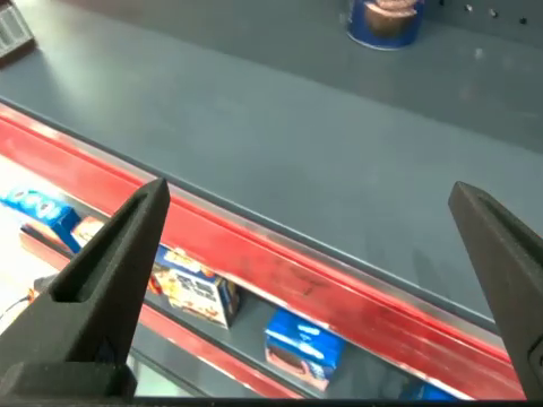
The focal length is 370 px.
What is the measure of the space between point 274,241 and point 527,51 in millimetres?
283

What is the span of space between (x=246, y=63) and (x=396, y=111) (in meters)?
0.125

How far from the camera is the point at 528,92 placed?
27.8cm

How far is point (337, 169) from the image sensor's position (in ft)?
0.779

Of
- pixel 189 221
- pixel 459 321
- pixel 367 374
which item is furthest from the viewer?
pixel 367 374

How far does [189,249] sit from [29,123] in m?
0.145

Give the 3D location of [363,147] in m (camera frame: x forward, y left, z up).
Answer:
(0.248, -0.062, 0.038)

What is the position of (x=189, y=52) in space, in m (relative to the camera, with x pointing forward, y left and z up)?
(0.310, 0.068, 0.126)

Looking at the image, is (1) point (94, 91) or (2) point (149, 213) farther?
(1) point (94, 91)

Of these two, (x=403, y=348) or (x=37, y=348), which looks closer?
(x=37, y=348)

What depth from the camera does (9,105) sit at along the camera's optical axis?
0.271 metres

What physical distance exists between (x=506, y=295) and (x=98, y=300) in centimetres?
9.7

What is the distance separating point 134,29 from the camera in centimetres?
33.2

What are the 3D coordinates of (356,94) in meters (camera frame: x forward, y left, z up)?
(0.280, -0.065, 0.083)

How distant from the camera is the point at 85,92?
0.280 metres

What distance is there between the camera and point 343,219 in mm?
217

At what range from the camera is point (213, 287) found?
17.88 inches

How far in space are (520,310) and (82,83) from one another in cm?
31.0

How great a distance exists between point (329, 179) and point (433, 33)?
19.4 cm

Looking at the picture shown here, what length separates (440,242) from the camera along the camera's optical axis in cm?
20.7

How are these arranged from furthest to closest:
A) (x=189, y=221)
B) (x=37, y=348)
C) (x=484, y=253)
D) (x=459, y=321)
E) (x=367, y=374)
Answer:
(x=367, y=374)
(x=189, y=221)
(x=459, y=321)
(x=484, y=253)
(x=37, y=348)

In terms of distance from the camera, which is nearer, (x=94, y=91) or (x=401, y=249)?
(x=401, y=249)

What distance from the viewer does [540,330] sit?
3.11 inches
